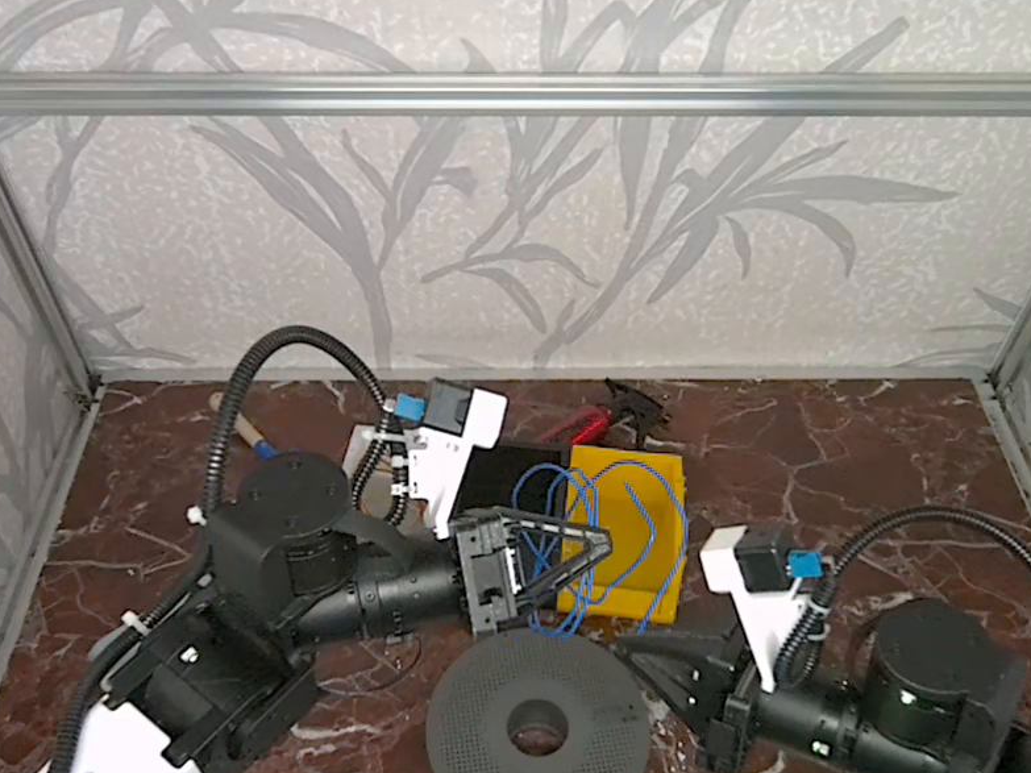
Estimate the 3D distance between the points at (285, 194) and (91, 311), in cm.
31.0
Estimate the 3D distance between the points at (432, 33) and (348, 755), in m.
0.700
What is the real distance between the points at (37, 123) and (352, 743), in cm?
71.3
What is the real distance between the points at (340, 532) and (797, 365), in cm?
93.2
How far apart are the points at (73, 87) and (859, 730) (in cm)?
91.4
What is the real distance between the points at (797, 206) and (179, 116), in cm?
68.0
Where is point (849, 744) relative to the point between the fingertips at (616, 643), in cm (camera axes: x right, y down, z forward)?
12.5, 4.3, -8.1
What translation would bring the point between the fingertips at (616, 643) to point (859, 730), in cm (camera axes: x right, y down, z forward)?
12.6, 3.2, -9.2
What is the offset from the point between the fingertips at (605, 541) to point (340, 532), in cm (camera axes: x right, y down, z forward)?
-14.6, -1.3, -10.0
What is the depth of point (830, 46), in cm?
95.8
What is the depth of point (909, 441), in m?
1.174
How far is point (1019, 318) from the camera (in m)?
1.202
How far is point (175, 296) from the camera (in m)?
1.192
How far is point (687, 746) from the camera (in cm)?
92.6
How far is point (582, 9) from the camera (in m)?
0.927
